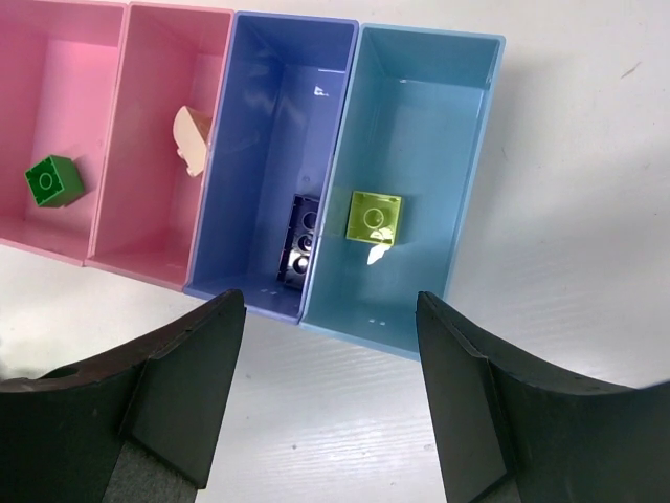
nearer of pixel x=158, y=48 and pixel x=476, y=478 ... Pixel x=476, y=478
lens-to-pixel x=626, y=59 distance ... 0.248 metres
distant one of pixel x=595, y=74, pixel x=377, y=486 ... Pixel x=377, y=486
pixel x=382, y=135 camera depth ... 0.282 metres
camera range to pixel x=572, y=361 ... 0.259 metres
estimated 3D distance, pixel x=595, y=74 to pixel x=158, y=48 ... 0.284 metres
